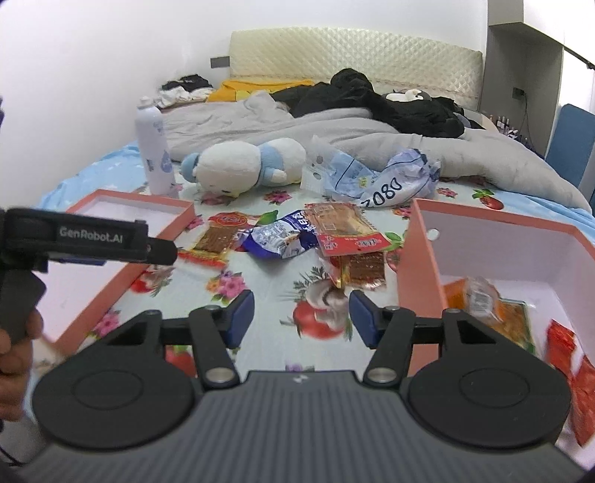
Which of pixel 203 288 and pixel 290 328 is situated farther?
pixel 203 288

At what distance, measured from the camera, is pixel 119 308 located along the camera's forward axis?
29.6 cm

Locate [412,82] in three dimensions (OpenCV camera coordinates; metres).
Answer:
(0.736, -0.987, 1.533)

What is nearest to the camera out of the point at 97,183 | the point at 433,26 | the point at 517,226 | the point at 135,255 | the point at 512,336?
the point at 135,255

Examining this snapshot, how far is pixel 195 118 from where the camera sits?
968 millimetres

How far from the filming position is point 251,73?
1.70m

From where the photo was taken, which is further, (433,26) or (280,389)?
(433,26)

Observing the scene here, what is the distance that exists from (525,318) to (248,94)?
64.45 inches

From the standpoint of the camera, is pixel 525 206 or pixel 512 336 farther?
pixel 525 206

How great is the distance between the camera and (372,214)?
0.50 m

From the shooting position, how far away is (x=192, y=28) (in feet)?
5.30

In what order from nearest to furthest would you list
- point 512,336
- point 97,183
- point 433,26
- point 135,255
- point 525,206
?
point 135,255 → point 512,336 → point 525,206 → point 97,183 → point 433,26

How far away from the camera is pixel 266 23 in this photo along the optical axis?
61.36 inches

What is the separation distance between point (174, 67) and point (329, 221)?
79.94 inches

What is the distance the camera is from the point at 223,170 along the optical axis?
0.48m

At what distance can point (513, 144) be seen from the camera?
0.78 meters

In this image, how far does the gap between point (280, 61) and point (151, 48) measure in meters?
0.93

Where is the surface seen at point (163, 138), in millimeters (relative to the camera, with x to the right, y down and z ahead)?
(-256, -172, 450)

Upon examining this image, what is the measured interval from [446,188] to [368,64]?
1.38m

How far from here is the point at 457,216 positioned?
314 mm

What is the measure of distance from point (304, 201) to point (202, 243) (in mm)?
211

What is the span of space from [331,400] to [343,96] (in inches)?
37.31

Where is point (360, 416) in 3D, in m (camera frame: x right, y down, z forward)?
(0.011, 0.036, 0.043)
